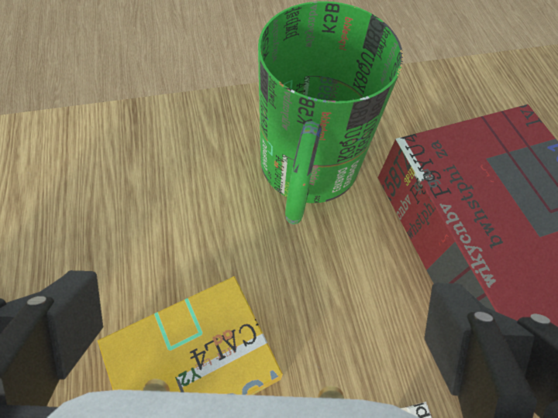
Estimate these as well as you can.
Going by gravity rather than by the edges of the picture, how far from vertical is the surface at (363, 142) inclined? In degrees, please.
Roughly 2°
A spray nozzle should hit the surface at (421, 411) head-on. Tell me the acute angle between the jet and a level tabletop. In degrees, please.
Roughly 90°
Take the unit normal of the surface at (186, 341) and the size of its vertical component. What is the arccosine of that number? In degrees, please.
Roughly 0°
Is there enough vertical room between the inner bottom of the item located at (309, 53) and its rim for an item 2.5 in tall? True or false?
True
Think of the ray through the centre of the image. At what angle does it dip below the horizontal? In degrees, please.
Roughly 61°
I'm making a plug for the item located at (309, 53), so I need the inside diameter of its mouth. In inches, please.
Roughly 2.9 in
